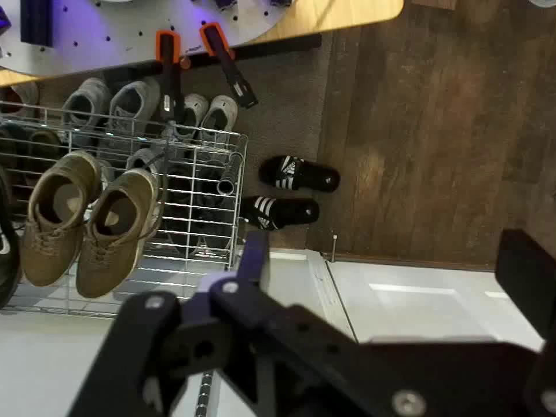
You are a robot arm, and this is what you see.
[INFO] the point at (376, 190) z-depth: 5.3 feet
[INFO] the point at (272, 77) camera depth: 4.9 feet
[INFO] camera proximity the point at (450, 295) vs the point at (171, 267): the point at (171, 267)
[INFO] estimated depth of the point at (121, 84): 3.9 feet
[INFO] estimated depth of the point at (292, 282): 4.4 feet
